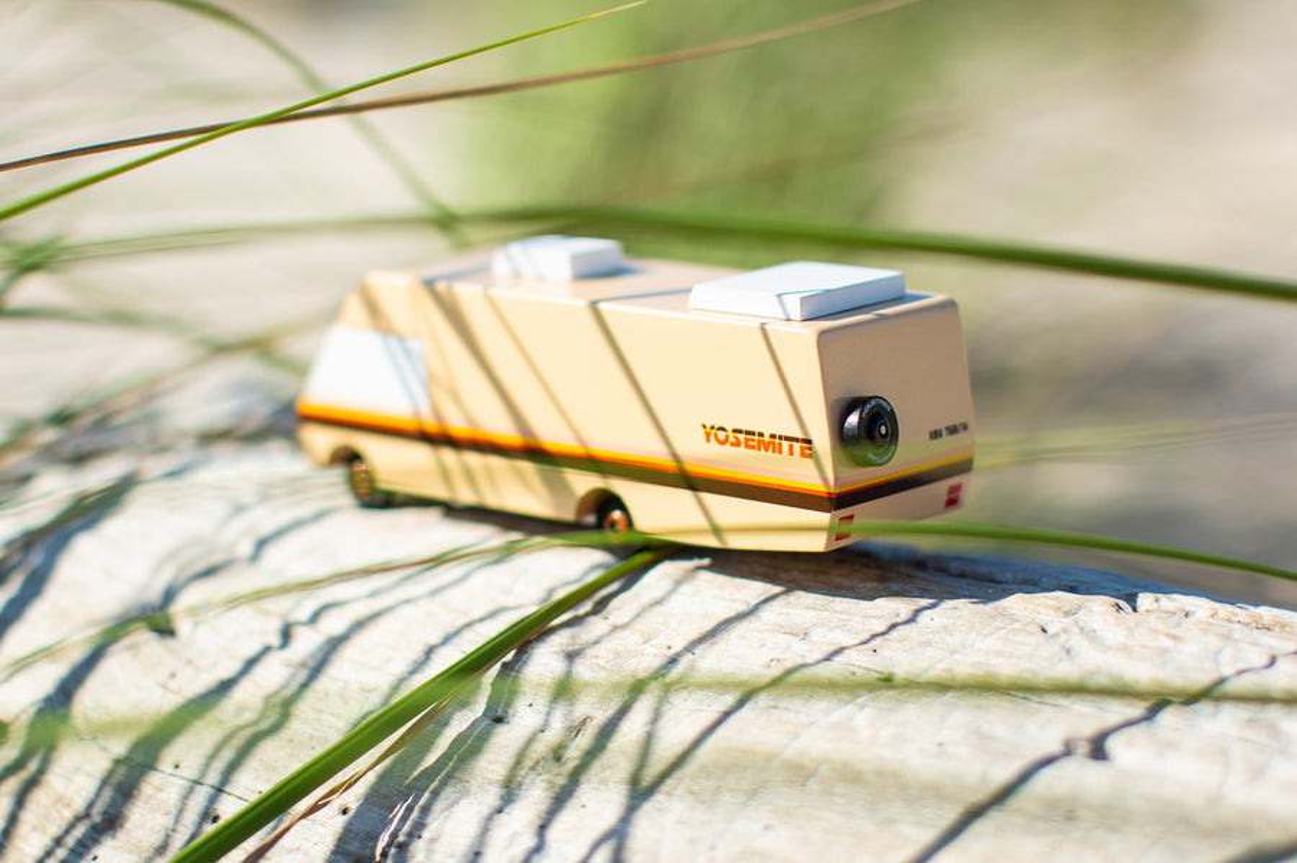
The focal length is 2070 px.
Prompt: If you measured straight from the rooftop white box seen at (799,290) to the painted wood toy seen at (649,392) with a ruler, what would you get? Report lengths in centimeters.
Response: About 2.2 cm apart.

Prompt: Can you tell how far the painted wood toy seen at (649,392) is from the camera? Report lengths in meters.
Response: It's 0.240 m away.

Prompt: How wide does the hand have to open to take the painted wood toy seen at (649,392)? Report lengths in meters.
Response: My estimate is 0.031 m.

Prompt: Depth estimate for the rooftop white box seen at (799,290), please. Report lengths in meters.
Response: Maybe 0.231 m.

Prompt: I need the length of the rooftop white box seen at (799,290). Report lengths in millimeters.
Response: It's about 24 mm long.

